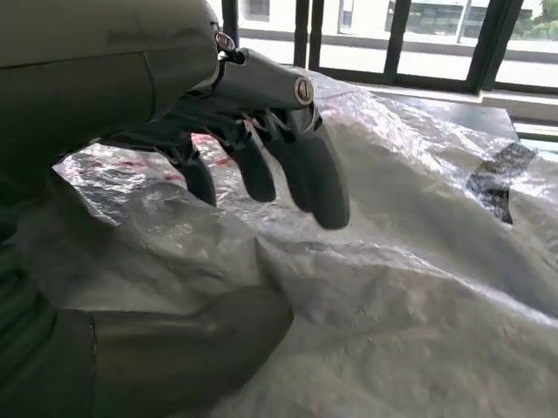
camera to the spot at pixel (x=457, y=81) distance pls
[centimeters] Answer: 225
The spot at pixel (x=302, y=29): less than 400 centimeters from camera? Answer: Yes.
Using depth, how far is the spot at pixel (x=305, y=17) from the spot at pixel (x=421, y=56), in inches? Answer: 28
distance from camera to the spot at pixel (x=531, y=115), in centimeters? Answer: 205
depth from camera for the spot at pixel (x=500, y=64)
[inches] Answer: 85
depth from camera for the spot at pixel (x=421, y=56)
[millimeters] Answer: 2233
